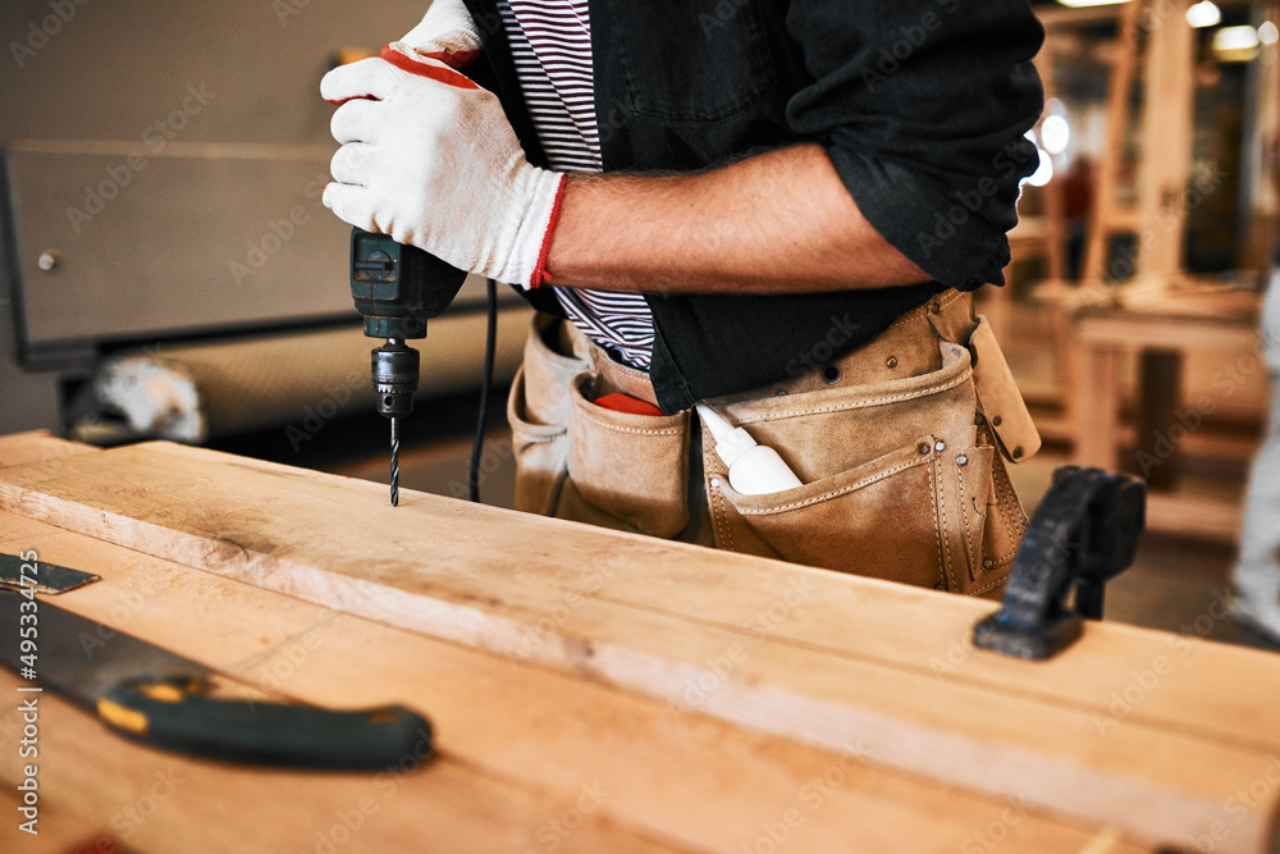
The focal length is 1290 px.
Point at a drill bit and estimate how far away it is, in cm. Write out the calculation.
Position in the image: (394, 461)
Opposite edges: (394, 418), (394, 506)
Apparent span = 506 - 418 = 88 px
Real span ~ 6.5 cm
Depth = focal length * real span / apparent span = 1290 * 6.5 / 88 = 95.3 cm
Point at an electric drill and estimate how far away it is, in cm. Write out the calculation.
Position in the image: (397, 318)
Opposite edges: (394, 241), (397, 502)
Apparent span = sqrt((397 - 394)**2 + (502 - 241)**2) = 261 px
Real span ~ 18.8 cm
Depth = focal length * real span / apparent span = 1290 * 18.8 / 261 = 92.9 cm
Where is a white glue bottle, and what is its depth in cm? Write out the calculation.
Position in the image: (748, 459)
Opposite edges: (698, 411), (781, 491)
Apparent span = sqrt((781 - 698)**2 + (491 - 411)**2) = 115 px
Real span ~ 8.6 cm
Depth = focal length * real span / apparent span = 1290 * 8.6 / 115 = 96.5 cm
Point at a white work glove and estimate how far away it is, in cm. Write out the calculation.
Position in the image: (438, 167)
Opposite edges: (333, 69), (545, 274)
Apparent span = sqrt((545 - 333)**2 + (274 - 69)**2) = 295 px
Real span ~ 20.4 cm
Depth = focal length * real span / apparent span = 1290 * 20.4 / 295 = 89.2 cm
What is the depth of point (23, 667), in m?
0.713
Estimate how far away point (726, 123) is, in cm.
89.3
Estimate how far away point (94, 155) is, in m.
1.416
